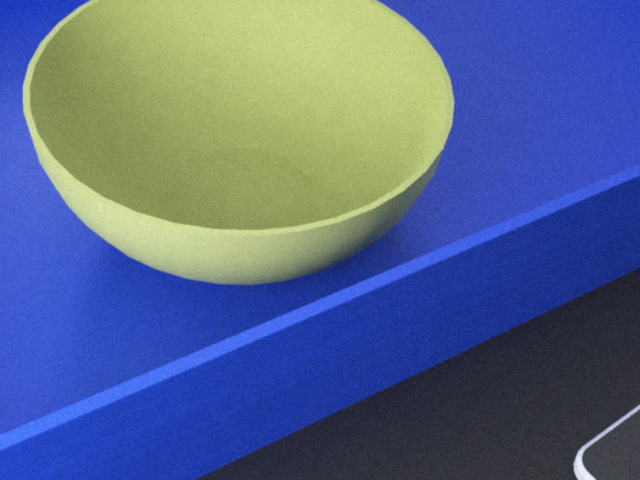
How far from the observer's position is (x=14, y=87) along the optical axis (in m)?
0.624

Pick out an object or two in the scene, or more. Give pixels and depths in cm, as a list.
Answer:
- bowl (238,129): 59.9 cm

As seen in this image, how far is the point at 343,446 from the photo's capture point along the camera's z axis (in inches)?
18.67

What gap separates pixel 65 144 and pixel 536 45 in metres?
0.306

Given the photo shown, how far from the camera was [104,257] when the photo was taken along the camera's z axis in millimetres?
538

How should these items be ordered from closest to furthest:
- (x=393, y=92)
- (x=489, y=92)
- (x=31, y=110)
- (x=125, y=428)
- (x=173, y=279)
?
(x=125, y=428), (x=31, y=110), (x=173, y=279), (x=393, y=92), (x=489, y=92)

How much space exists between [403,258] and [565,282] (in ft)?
0.261

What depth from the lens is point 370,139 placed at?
22.68 inches

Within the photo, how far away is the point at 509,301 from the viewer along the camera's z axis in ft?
1.664

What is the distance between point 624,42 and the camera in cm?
69.2

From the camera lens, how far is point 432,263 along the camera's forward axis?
0.449 metres

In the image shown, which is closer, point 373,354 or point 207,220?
point 373,354

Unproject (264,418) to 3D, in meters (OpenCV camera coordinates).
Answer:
(-0.023, 0.074, 0.457)

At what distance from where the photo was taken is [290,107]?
601 millimetres

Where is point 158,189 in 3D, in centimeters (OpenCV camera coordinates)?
(-8.3, -2.6, 56.7)

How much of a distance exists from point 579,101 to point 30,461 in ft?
1.297

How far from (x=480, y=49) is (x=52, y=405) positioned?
348 millimetres

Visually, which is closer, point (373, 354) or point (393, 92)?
point (373, 354)
